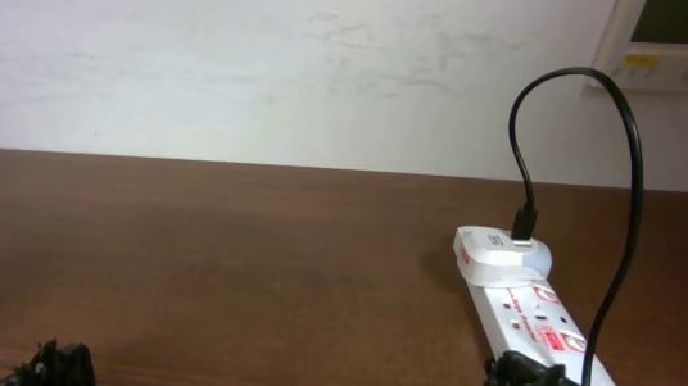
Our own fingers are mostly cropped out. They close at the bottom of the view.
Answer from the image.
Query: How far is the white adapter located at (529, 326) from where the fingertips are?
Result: 11.2 inches
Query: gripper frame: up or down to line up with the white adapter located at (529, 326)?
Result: down
